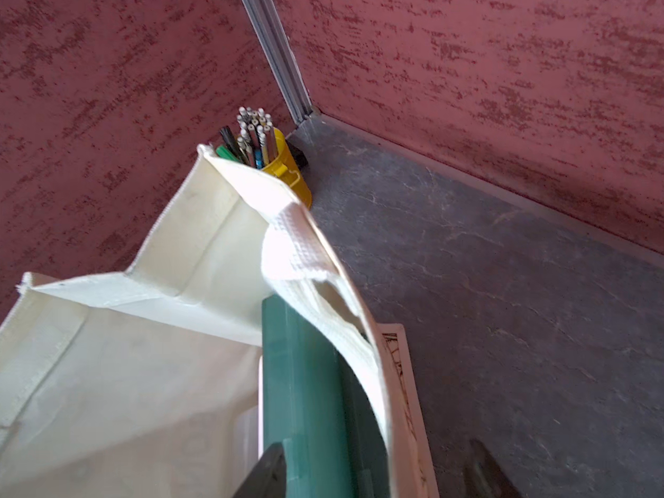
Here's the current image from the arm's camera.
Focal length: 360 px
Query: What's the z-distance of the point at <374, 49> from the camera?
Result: About 51.6 cm from the camera.
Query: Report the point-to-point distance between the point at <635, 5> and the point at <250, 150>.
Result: Best guess: 39.2 cm.
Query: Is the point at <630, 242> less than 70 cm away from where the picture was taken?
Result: Yes.
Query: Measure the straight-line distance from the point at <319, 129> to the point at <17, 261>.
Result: Around 49.8 cm.
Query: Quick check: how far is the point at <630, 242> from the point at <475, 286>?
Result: 20.3 cm or so.
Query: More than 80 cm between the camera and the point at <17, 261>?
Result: No.
